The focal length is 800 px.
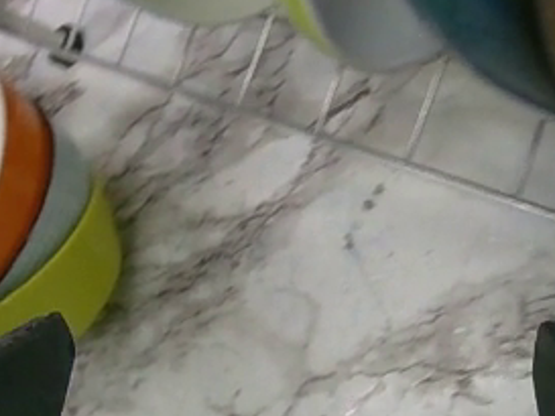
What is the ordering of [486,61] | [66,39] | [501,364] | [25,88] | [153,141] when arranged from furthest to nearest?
[25,88], [66,39], [153,141], [501,364], [486,61]

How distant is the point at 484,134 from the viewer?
0.936ft

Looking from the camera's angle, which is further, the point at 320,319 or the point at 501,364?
the point at 320,319

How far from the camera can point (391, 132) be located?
1.022 ft

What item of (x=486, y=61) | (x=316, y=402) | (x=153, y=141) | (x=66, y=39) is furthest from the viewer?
(x=66, y=39)

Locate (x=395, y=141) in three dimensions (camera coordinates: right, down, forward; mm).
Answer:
(46, -26, 310)

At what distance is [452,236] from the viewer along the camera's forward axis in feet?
0.938

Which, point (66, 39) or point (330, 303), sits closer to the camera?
point (330, 303)

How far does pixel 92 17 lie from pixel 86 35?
1.1 cm

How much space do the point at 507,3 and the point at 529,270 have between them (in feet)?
0.464

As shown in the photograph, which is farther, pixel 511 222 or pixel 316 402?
pixel 316 402

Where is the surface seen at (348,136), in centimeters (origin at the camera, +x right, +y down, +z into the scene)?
(2.9, -2.9, 32.4)

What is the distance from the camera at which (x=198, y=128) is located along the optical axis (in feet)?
1.247

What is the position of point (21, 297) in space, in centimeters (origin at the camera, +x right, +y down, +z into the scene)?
(-10.1, 3.6, 32.2)

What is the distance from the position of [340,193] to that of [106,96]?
16.6 cm

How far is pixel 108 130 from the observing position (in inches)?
16.62

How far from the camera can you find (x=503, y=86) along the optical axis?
169 mm

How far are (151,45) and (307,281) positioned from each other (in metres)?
0.163

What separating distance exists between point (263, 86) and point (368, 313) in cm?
11.8

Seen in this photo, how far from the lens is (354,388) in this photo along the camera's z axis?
299 millimetres

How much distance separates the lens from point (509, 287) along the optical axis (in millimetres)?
268

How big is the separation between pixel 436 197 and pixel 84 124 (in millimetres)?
220

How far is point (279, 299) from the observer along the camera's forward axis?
1.084 feet
